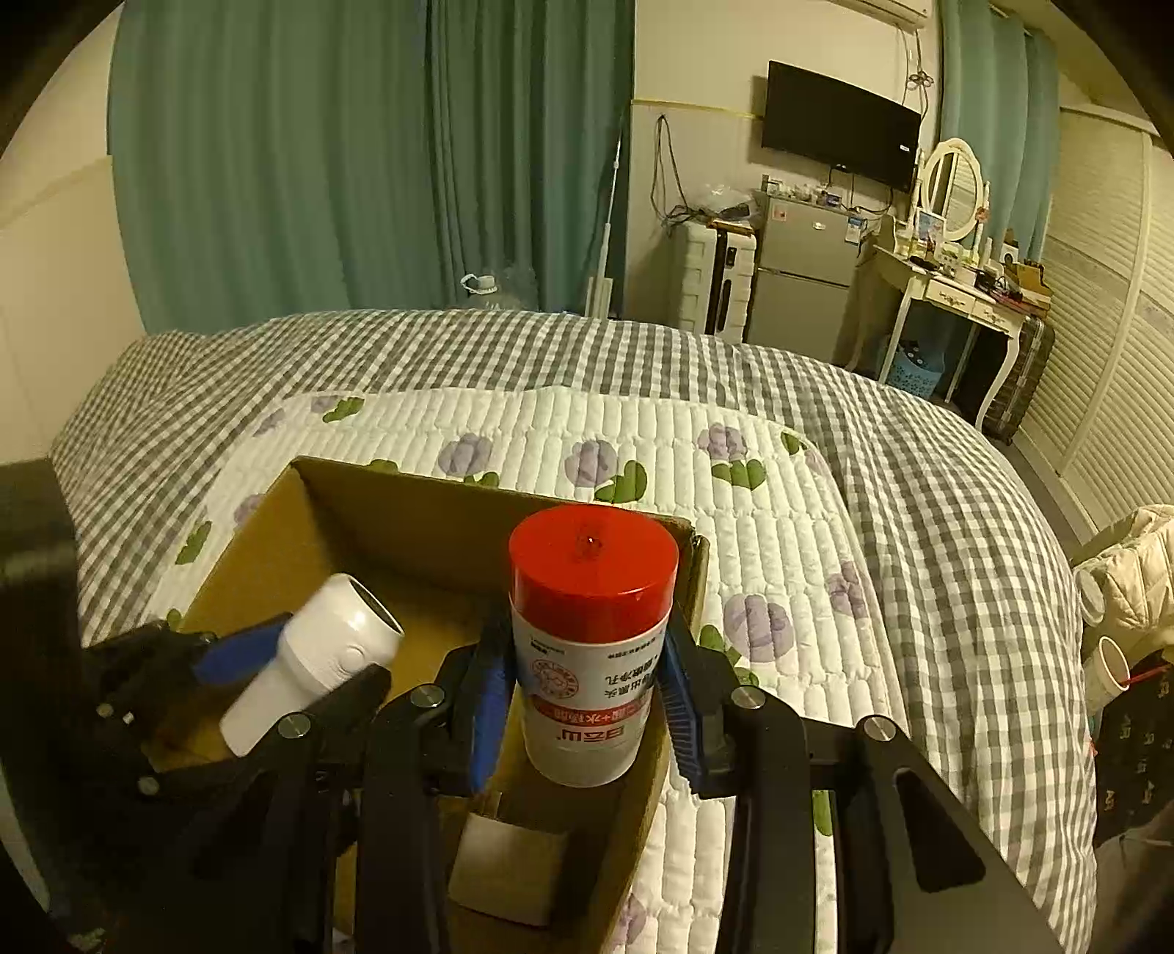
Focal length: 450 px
depth of the grey checked bedspread seen at 917,477 - 31.7 cm
d(the grey checked bedspread seen at 917,477, the box seen at 396,506) - 39.8 cm
gripper opening for the white bottle seen at 587,646 - 3.2 cm
measured depth of the small fridge seen at 800,264 - 142.3 cm
farther one between the box seen at 396,506 and the small grey carton seen at 506,866 - The box
the white bottle seen at 587,646 range from camera - 8.3 cm
